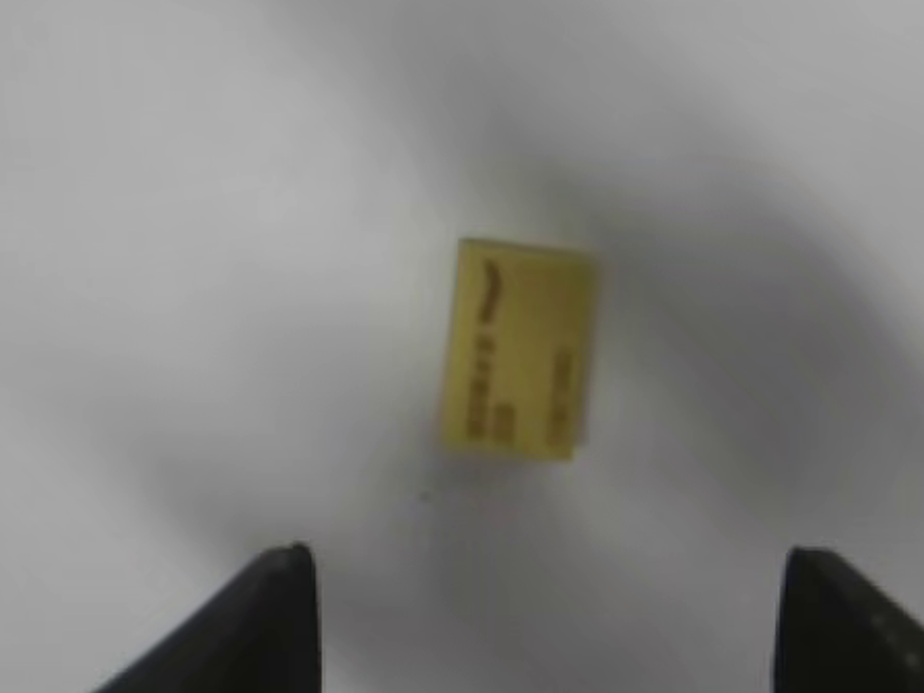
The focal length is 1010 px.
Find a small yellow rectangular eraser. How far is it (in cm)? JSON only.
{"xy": [526, 300], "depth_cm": 15.2}
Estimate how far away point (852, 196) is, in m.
0.164
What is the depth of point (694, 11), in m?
0.157
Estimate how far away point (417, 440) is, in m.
0.165
